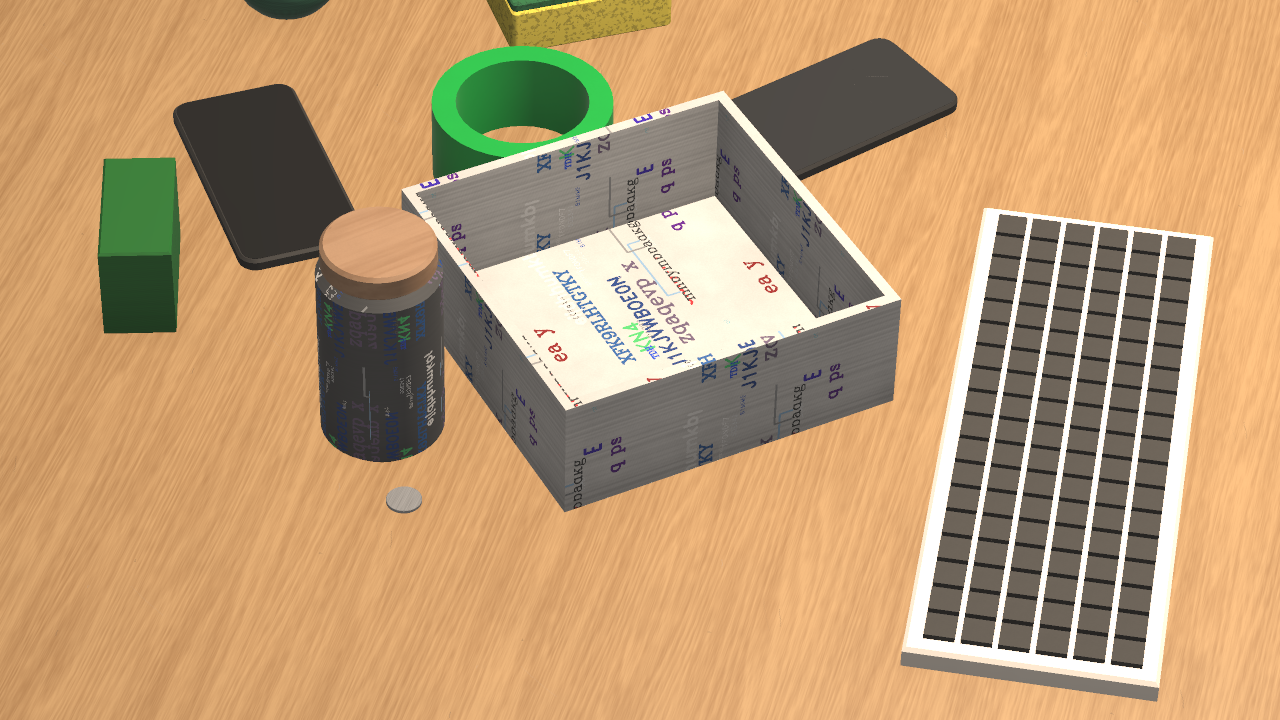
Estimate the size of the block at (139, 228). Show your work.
Actual span ≈ 9.9 cm
Edge pixels: (139, 158), (139, 332)
Apparent span = 332 − 158 = 174 px
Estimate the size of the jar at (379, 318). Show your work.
Actual span ≈ 13.8 cm
Edge pixels: (378, 207), (381, 461)
Apparent span = √((381 − 378)² + (461 − 207)²) = 254 px
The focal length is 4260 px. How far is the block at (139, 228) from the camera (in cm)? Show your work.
Distance from the camera = focal length × actual span / apparent span = 4260 × 9.9 / 174 = 242.4 cm
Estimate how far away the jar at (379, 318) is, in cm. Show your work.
Distance from the camera = focal length × actual span / apparent span = 4260 × 13.8 / 254 = 231.4 cm
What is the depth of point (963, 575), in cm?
218.2
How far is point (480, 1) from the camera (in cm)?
256.7
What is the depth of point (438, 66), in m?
2.518
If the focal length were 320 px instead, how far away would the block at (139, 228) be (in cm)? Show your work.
Distance from the camera = focal length × actual span / apparent span = 320 × 9.9 / 174 = 18.2 cm
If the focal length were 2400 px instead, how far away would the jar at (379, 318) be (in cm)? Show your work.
Distance from the camera = focal length × actual span / apparent span = 2400 × 13.8 / 254 = 130.4 cm
